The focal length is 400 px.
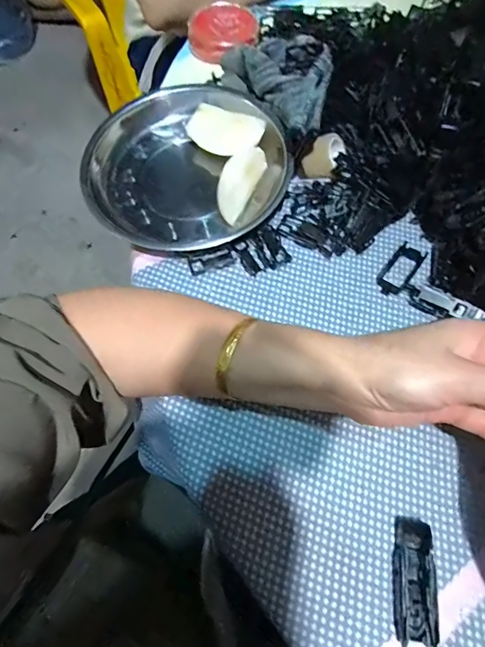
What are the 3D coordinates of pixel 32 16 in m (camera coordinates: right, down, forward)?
(-0.950, -1.387, 1.808)

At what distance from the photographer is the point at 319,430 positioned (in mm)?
288

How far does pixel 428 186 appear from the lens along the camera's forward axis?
32.6 centimetres

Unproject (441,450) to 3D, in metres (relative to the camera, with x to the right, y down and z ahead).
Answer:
(0.142, 0.090, 0.284)

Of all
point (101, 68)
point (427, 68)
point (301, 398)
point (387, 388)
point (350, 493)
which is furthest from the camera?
point (101, 68)

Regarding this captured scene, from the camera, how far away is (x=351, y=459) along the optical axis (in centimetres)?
28.0

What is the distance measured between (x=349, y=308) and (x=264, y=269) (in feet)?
0.257

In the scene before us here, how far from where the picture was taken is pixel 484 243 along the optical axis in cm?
30.6

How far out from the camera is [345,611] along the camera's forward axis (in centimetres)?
24.7

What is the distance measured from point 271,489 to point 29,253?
142.6cm

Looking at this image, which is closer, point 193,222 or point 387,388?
point 387,388

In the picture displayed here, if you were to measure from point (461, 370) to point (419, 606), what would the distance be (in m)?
0.158

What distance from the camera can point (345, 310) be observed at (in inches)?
12.97

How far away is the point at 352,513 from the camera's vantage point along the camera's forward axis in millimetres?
268

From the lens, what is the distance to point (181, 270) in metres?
0.345

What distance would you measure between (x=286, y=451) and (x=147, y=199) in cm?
25.5

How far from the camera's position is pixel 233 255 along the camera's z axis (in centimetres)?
34.4

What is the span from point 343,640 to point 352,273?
0.257 metres

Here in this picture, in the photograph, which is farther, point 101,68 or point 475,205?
point 101,68

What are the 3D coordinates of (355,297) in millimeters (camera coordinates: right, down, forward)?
(95, -22, 334)

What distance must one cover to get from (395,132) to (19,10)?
7.168 ft

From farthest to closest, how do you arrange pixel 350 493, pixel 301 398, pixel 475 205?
pixel 475 205
pixel 350 493
pixel 301 398

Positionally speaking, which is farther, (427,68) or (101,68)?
(101,68)
